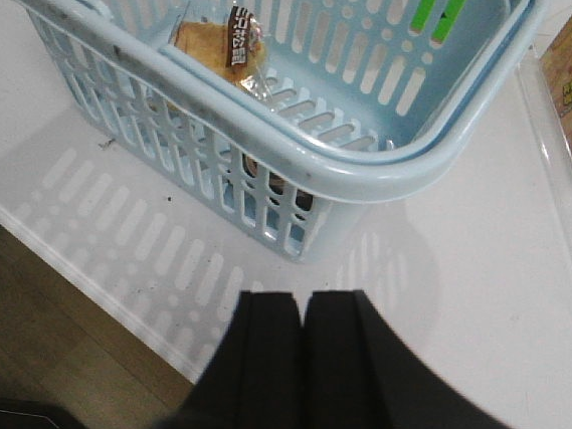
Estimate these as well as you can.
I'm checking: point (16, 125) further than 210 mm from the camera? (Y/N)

Y

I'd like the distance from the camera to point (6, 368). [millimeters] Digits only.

1096

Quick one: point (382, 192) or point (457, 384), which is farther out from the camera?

point (457, 384)

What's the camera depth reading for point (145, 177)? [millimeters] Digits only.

410

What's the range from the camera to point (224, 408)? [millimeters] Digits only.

77

